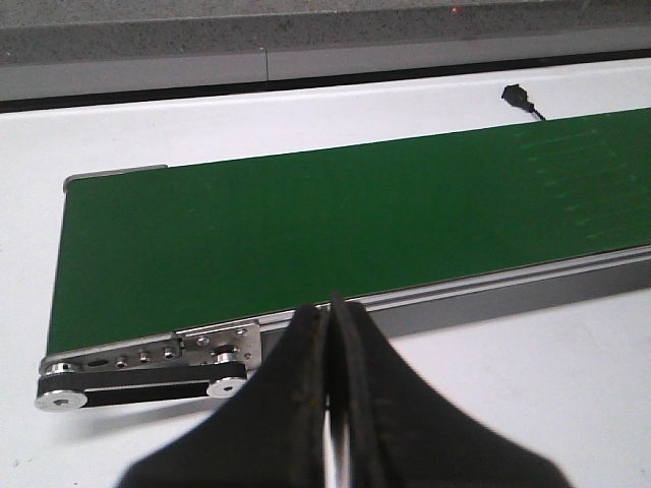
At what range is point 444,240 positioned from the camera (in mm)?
371

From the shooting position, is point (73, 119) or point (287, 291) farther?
point (73, 119)

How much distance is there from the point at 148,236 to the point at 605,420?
0.35m

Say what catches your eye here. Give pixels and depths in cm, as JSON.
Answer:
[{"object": "white table", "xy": [529, 377], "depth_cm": 37.8}, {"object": "small black plug", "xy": [514, 94], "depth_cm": 58.8}]

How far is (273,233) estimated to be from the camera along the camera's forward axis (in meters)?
0.37

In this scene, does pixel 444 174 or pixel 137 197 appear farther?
pixel 444 174

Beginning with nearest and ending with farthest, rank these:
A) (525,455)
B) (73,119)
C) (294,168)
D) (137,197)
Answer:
(525,455) → (137,197) → (294,168) → (73,119)

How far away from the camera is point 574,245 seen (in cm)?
37.3

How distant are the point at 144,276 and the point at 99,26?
28.9 centimetres

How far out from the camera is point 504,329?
404mm

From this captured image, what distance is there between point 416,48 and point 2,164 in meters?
0.46

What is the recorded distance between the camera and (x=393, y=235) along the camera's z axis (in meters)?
0.37

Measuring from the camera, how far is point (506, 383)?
0.38 meters

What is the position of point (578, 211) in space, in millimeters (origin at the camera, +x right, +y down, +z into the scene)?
(198, -7, 395)

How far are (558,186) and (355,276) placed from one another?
194mm

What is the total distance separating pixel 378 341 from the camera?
0.10m

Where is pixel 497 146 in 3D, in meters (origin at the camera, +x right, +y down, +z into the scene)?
(0.151, -0.066, 0.441)

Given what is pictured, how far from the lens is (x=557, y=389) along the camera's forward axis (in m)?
0.37
